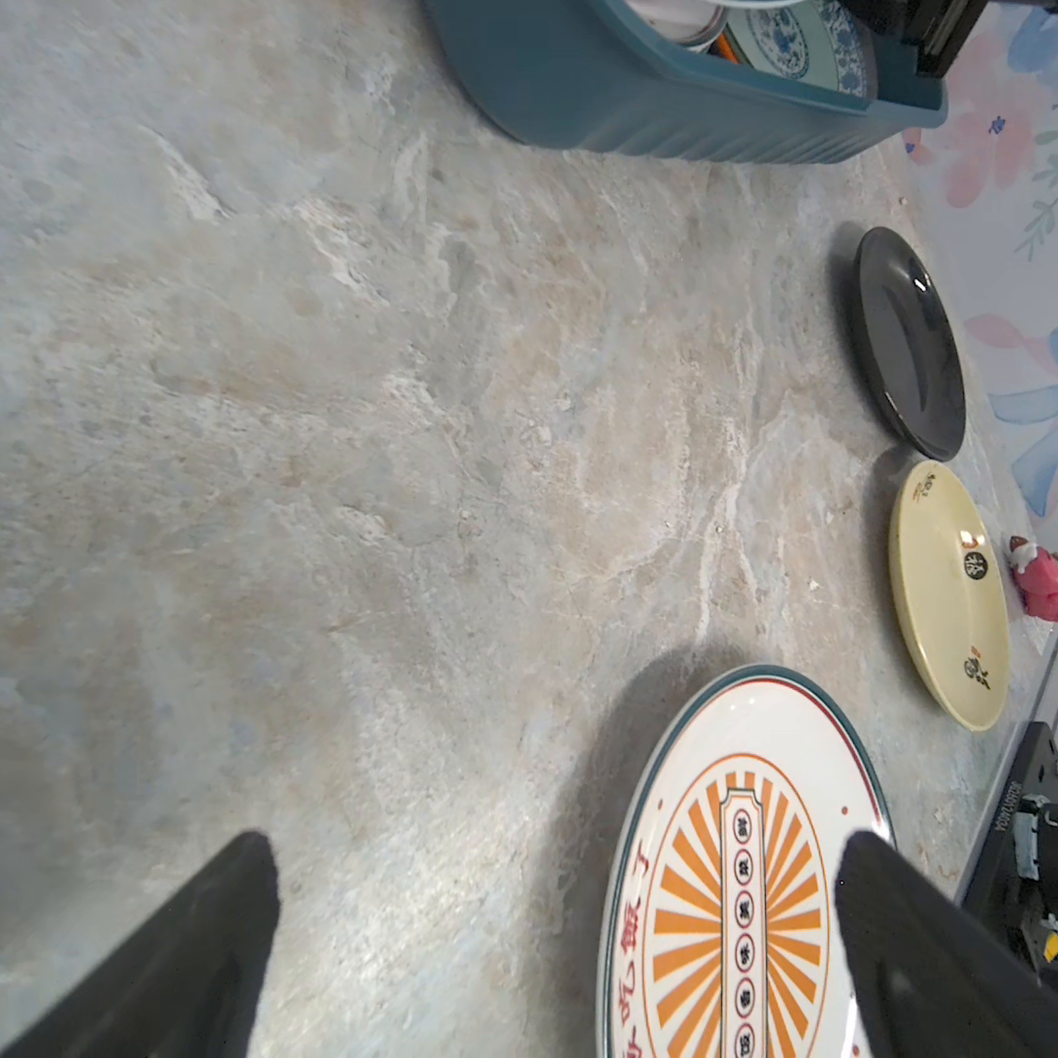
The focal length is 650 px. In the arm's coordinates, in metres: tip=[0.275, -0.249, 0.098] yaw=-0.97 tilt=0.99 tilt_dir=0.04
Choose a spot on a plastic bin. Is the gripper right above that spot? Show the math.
Plastic bin: at (563, 65)
Spot straight below the gripper: (343, 799)
Gap right in the picture ≈ 0.028 m
Gap up in the picture ≈ 0.195 m
Picture right, in the arm's axes = (cos(yaw), sin(yaw)) = (cos(-0.97), sin(-0.97)) = (0.565, -0.825)
Picture up, in the arm's axes = (-sin(yaw), cos(yaw)) = (0.825, 0.565)
Move = gap right · picture right + gap up · picture up = 0.028 · (0.565, -0.825) + 0.195 · (0.825, 0.565) = (0.177, 0.087) m
New position = tip + move = (0.275, -0.249) + (0.177, 0.087) = (0.452, -0.162) m
Length of the move = √(0.177² + 0.087²) = 0.197 m
Lined up (within 0.02 m)? 0.197 ≥ 0.02, so no
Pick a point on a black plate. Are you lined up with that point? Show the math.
Black plate: at (900, 332)
Spot straight below the gripper: (343, 799)
Gap right in the picture ≈ 0.349 m
Gap up in the picture ≈ 0.244 m
Picture right, in the arm's axes = (cos(yaw), sin(yaw)) = (cos(-0.97), sin(-0.97)) = (0.565, -0.825)
Picture up, in the arm's axes = (-sin(yaw), cos(yaw)) = (0.825, 0.565)
Move = gap right · picture right + gap up · picture up = 0.349 · (0.565, -0.825) + 0.244 · (0.825, 0.565) = (0.398, -0.150) m
New position = tip + move = (0.275, -0.249) + (0.398, -0.150) = (0.673, -0.399) m
Length of the move = √(0.398² + (-0.150)²) = 0.425 m
Lined up (within 0.02 m)? 0.425 ≥ 0.02, so no
